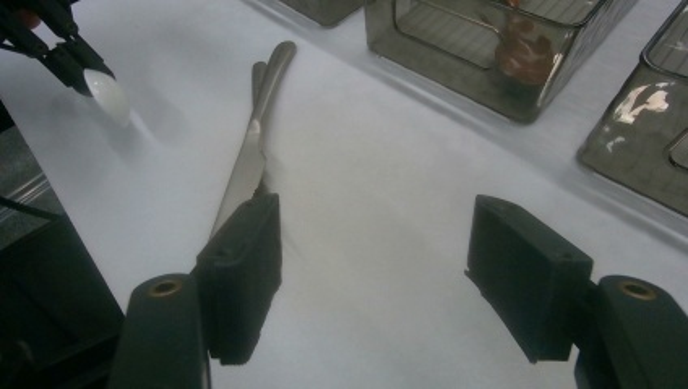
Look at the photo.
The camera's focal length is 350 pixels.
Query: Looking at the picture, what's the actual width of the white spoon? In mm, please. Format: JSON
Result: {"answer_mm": 21}
